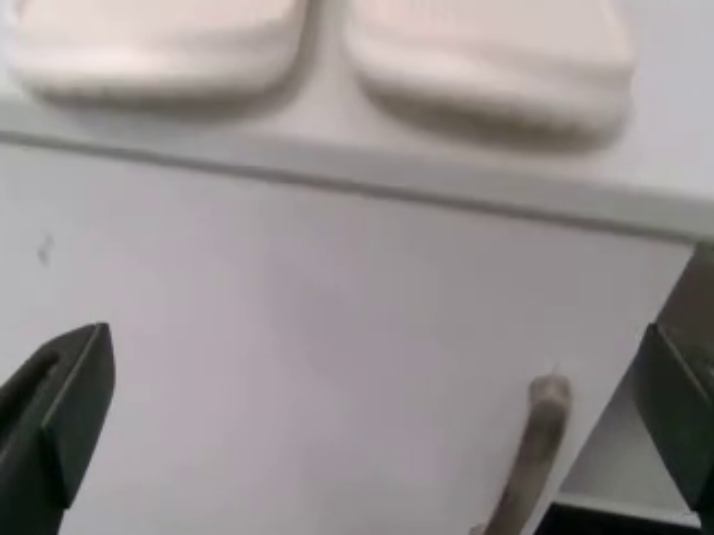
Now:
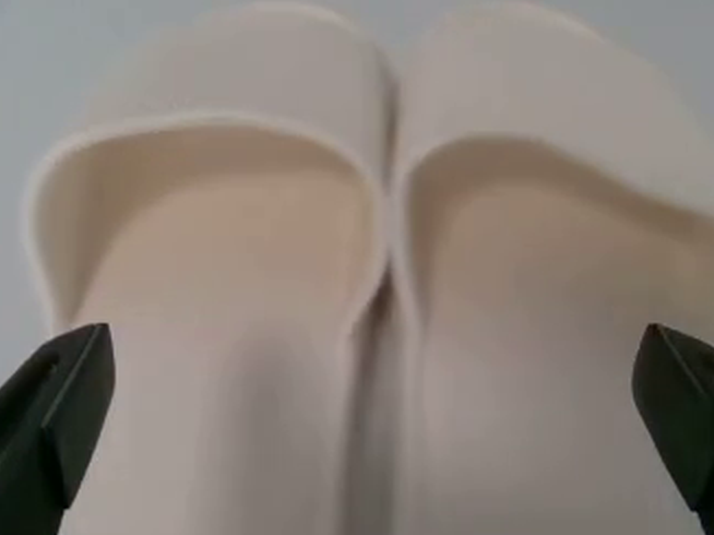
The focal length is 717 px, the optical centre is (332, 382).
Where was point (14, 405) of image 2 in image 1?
on the gripper
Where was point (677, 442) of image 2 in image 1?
on the gripper
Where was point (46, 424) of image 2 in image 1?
on the gripper
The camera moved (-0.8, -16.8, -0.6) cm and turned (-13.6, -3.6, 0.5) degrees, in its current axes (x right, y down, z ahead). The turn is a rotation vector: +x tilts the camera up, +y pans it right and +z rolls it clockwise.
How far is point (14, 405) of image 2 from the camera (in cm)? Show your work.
Same point in image 1: it moves with the camera, so can't triangulate
Estimated depth ~ 9.9 cm
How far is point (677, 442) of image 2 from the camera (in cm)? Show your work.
Same point in image 1: it moves with the camera, so can't triangulate
Estimated depth ~ 11.1 cm
